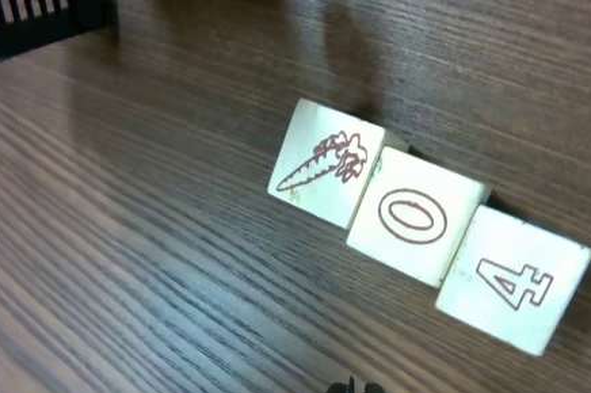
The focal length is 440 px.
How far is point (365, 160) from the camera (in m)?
0.121
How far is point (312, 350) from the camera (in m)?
0.165
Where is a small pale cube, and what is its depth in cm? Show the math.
Position in the image: (335, 142)
Edges: (314, 213), (356, 118)
Size in the image = √((356 − 314)² + (213 − 118)²) = 104 px
True size ≈ 2.9 cm
Depth = focal length × true size / size in the image = 440 × 2.9 / 104 = 12.3 cm
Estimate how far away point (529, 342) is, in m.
0.109
